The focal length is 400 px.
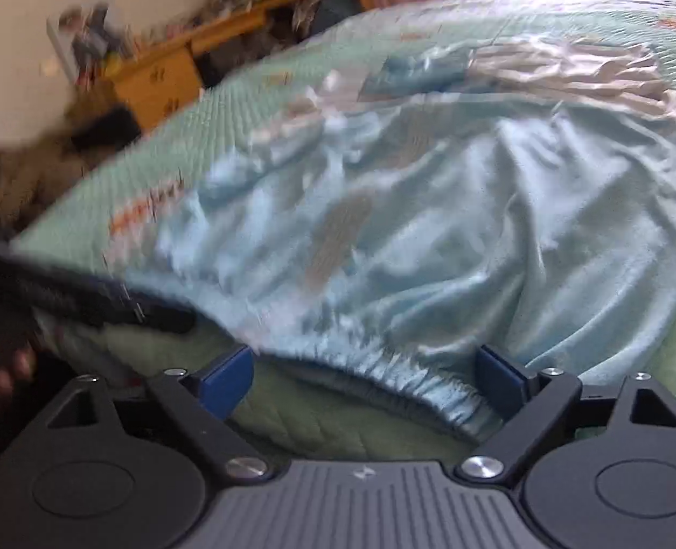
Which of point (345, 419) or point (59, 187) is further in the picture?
point (59, 187)

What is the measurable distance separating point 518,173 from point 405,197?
0.07 metres

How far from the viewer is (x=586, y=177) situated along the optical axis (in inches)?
7.49

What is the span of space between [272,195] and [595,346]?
23.0 centimetres

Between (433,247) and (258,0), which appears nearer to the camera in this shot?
(433,247)

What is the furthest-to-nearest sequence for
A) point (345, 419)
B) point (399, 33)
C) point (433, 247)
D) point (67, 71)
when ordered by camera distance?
point (67, 71), point (399, 33), point (433, 247), point (345, 419)

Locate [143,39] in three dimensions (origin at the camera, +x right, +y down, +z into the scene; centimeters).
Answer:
(-109.6, -126.5, 175.2)

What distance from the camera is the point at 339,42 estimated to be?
104.8cm

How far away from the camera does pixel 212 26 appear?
1560mm

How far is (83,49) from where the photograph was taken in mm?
1457

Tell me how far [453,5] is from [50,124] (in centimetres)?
181.5

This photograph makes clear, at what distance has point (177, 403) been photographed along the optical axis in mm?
77

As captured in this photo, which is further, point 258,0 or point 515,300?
point 258,0

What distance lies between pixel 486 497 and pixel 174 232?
285 millimetres

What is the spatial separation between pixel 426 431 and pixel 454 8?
1.36 m

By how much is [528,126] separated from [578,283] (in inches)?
5.84

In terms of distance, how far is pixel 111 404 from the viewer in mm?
71

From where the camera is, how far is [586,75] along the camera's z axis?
12.35 inches

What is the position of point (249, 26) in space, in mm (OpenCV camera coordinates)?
(-475, -1257, 1744)

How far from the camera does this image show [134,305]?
8.06 inches

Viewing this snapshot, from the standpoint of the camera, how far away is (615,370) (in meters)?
0.11

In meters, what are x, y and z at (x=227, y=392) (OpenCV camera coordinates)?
(-0.031, 0.033, 0.107)

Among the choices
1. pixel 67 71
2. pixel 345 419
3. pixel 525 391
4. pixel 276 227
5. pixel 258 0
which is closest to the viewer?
pixel 525 391
